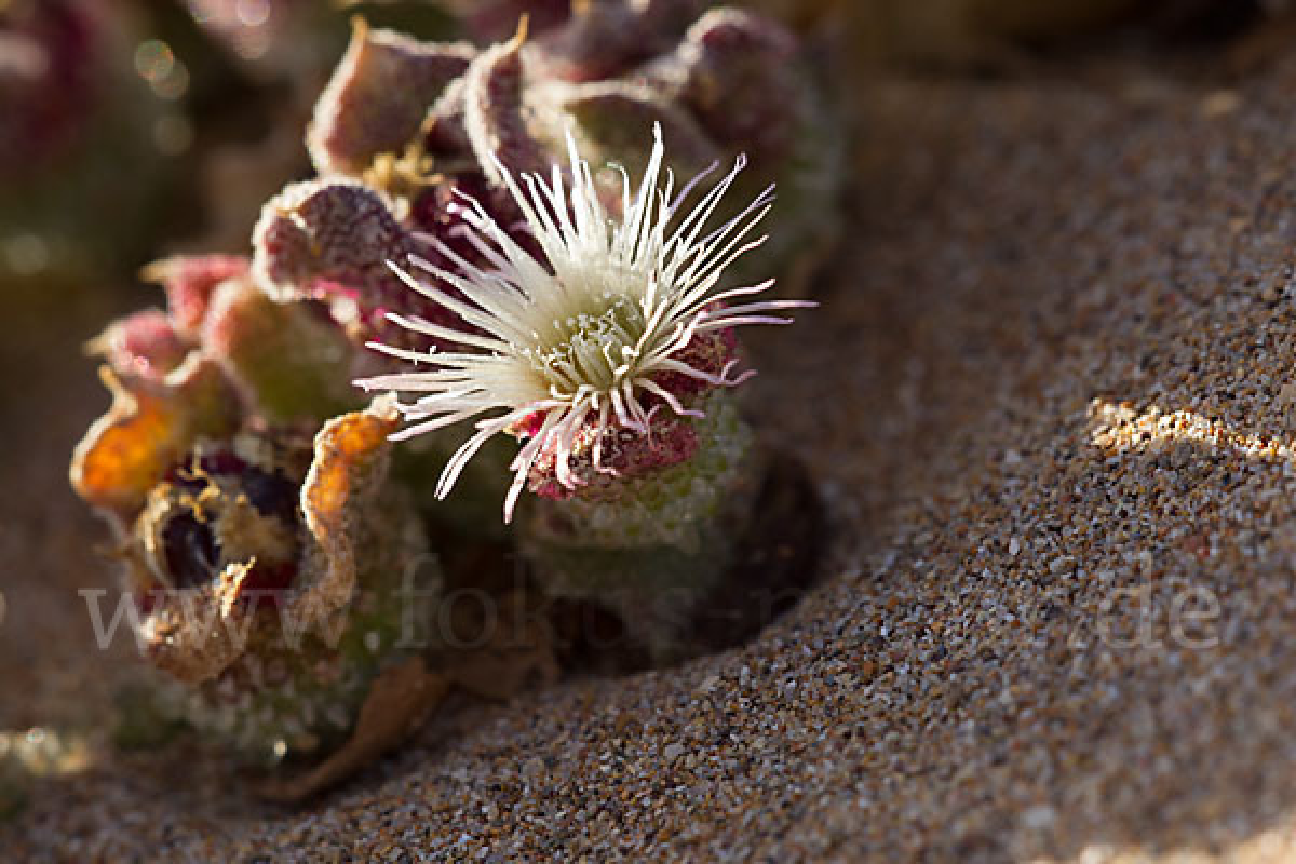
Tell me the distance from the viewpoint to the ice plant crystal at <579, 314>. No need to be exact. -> 118 mm
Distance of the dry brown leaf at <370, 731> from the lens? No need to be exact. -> 126 mm
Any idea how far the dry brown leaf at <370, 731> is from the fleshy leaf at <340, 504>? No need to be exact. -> 17 mm
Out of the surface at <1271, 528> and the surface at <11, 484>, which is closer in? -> the surface at <1271, 528>
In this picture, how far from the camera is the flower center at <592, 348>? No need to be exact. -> 115 mm
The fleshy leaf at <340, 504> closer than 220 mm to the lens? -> yep
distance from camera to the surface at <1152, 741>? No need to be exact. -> 97 mm
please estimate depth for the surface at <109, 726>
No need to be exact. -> 138 mm
